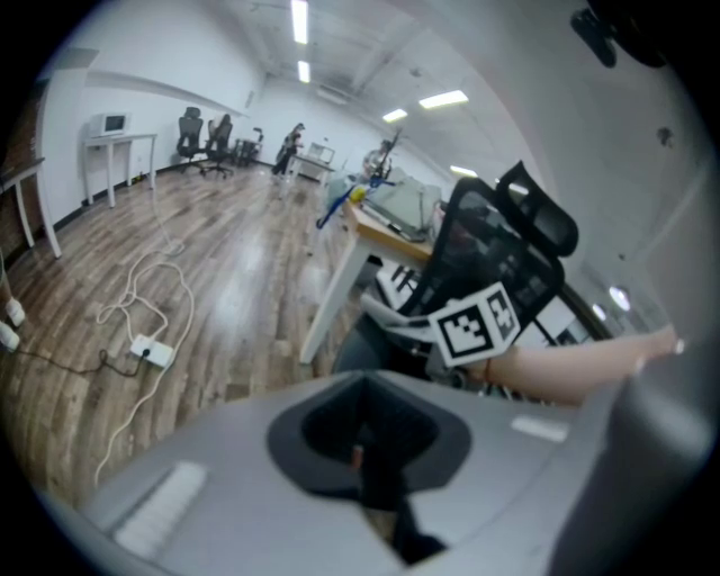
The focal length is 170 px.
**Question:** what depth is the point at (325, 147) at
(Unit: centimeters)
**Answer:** Maybe 399.9 centimeters.

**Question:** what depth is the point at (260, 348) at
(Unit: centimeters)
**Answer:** Maybe 75.1 centimeters.

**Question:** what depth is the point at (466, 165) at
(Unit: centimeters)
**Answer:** Maybe 376.4 centimeters.

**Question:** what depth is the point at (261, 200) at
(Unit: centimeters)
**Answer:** Maybe 213.1 centimeters.

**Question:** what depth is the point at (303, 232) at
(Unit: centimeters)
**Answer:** Maybe 189.2 centimeters.

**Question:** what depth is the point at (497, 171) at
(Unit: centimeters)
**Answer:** Maybe 312.7 centimeters.

